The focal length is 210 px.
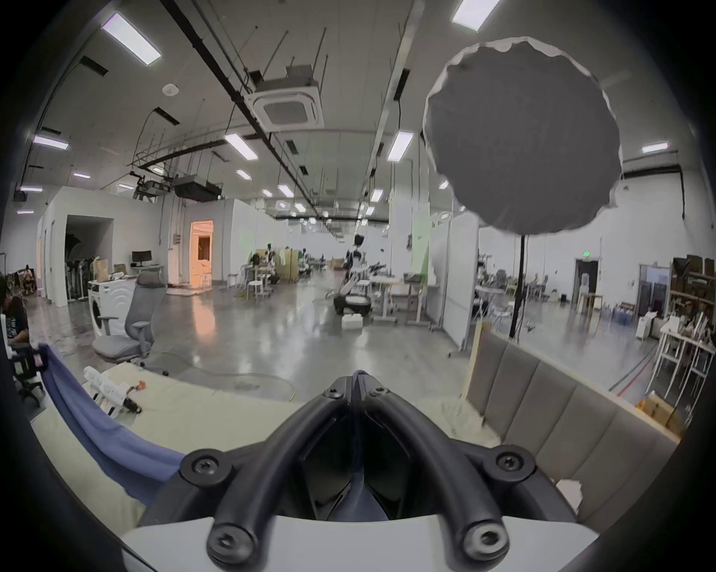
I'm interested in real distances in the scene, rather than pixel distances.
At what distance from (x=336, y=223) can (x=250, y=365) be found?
236.33 inches

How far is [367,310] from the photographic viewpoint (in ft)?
12.529

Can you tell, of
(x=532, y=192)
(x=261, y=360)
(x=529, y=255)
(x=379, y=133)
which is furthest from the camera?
(x=529, y=255)

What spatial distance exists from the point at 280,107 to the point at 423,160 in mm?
4522

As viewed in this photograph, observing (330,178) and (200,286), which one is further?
(330,178)

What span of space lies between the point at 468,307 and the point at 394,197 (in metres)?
4.268

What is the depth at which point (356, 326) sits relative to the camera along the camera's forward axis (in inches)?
127.81

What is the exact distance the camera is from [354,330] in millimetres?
3235

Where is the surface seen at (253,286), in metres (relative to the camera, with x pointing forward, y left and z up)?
(5.268, 2.814, -0.009)

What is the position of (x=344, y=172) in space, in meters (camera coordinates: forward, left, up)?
(7.283, 0.532, 4.317)

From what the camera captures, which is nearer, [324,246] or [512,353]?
[512,353]

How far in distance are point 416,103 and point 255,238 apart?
21.209ft

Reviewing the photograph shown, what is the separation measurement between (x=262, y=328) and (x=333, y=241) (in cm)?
454.7

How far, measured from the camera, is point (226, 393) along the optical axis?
30.71 inches

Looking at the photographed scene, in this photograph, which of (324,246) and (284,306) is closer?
(284,306)

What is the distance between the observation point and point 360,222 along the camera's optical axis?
22.927 ft

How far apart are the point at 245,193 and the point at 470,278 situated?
745.3cm

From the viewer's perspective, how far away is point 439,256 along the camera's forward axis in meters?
3.406

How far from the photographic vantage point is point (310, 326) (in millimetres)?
3357

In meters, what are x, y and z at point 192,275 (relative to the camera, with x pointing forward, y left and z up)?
(5.720, 5.573, 0.365)

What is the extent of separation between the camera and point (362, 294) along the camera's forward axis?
4192 mm

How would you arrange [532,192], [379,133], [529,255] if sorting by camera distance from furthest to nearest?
1. [529,255]
2. [379,133]
3. [532,192]

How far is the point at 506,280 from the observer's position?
7429 mm
